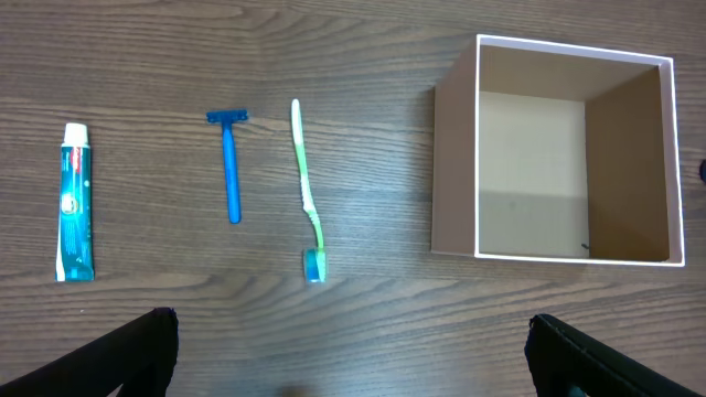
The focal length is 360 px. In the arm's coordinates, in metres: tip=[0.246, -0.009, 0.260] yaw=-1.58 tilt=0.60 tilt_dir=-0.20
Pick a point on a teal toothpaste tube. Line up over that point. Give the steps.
Teal toothpaste tube: pixel (74, 253)
Where the gripper would land: (318, 267)
Gap right in the image ≈ -0.224 m
Gap up in the image ≈ 0.011 m
Image right, in the arm's axes = (cos(yaw), sin(yaw)) = (cos(-1.58), sin(-1.58)) = (-0.009, -1.000)
Image up, in the arm's axes = (-sin(yaw), cos(yaw)) = (1.000, -0.009)
Move = gap right × image right + gap up × image up = -0.224 × (-0.009, -1.000) + 0.011 × (1.000, -0.009) = (0.013, 0.224) m
Target = tip + move = (0.246, -0.009) + (0.013, 0.224) = (0.259, 0.215) m
Length of the move = √(0.013² + 0.224²) = 0.224 m
Lined up before moving (within 0.02 m)? 0.224 ≥ 0.02, so no
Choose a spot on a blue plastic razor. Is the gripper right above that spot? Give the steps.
Blue plastic razor: pixel (224, 117)
Where the gripper would land: (318, 267)
Gap right in the image ≈ -0.098 m
Gap up in the image ≈ 0.148 m
Image right, in the arm's axes = (cos(yaw), sin(yaw)) = (cos(-1.58), sin(-1.58)) = (-0.009, -1.000)
Image up, in the arm's axes = (-sin(yaw), cos(yaw)) = (1.000, -0.009)
Move = gap right × image right + gap up × image up = -0.098 × (-0.009, -1.000) + 0.148 × (1.000, -0.009) = (0.149, 0.097) m
Target = tip + move = (0.246, -0.009) + (0.149, 0.097) = (0.395, 0.088) m
Length of the move = √(0.149² + 0.097²) = 0.178 m
Lined up (within 0.02 m)? 0.178 ≥ 0.02, so no
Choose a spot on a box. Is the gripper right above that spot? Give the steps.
Box: pixel (557, 147)
Where the gripper would land: (318, 267)
Gap right in the image ≈ 0.271 m
Gap up in the image ≈ 0.137 m
Image right, in the arm's axes = (cos(yaw), sin(yaw)) = (cos(-1.58), sin(-1.58)) = (-0.009, -1.000)
Image up, in the arm's axes = (-sin(yaw), cos(yaw)) = (1.000, -0.009)
Move = gap right × image right + gap up × image up = 0.271 × (-0.009, -1.000) + 0.137 × (1.000, -0.009) = (0.135, -0.272) m
Target = tip + move = (0.246, -0.009) + (0.135, -0.272) = (0.381, -0.281) m
Length of the move = √(0.135² + (-0.272)²) = 0.304 m
Lined up (within 0.02 m)? 0.304 ≥ 0.02, so no
